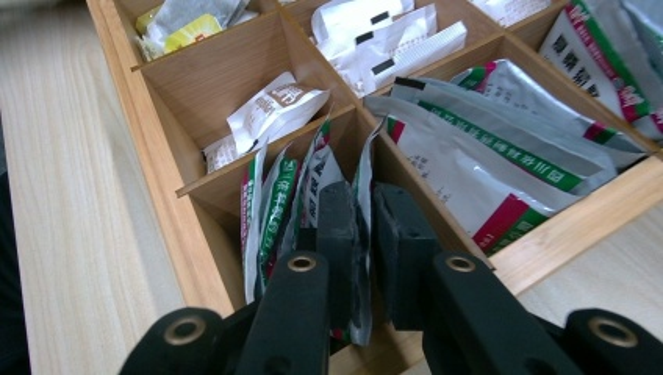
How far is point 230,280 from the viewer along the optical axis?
10.8 cm

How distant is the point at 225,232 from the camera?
0.457 feet

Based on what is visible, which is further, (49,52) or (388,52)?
(49,52)

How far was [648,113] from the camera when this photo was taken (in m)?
0.111

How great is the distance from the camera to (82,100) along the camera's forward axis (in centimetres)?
24.3

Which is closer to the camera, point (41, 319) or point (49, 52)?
point (41, 319)

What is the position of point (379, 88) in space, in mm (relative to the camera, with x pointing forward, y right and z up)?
(131, 19, 38)

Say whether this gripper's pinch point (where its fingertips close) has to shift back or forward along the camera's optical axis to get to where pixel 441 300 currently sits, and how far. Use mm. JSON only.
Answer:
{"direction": "back", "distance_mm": 52}

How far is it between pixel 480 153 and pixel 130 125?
12.9 cm

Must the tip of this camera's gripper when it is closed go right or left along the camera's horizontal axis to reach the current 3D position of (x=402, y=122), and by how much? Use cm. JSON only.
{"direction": "right", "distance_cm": 1.8}

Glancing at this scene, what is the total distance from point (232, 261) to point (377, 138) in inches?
2.71

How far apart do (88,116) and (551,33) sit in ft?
0.920

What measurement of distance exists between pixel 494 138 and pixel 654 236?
12.4 cm

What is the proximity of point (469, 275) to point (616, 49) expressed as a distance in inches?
4.51

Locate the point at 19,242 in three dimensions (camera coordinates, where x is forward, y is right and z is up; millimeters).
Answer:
(193, -178, -32)

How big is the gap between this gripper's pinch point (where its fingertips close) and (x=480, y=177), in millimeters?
44

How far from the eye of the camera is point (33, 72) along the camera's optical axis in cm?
26.1

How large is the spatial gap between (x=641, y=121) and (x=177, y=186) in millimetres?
160

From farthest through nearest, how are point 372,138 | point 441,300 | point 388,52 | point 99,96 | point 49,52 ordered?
point 49,52
point 99,96
point 388,52
point 372,138
point 441,300

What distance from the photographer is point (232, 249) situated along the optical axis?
13.6 centimetres

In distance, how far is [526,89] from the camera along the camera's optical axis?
126 mm

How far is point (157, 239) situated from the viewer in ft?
0.617

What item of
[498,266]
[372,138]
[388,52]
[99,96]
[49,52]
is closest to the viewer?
[498,266]

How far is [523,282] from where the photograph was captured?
0.093 meters

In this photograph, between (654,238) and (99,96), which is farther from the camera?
(99,96)

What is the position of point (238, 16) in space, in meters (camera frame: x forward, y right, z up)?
(0.176, -0.048, 0.089)

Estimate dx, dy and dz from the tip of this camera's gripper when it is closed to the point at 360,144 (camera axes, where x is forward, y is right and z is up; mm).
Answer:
(23, 3, 24)
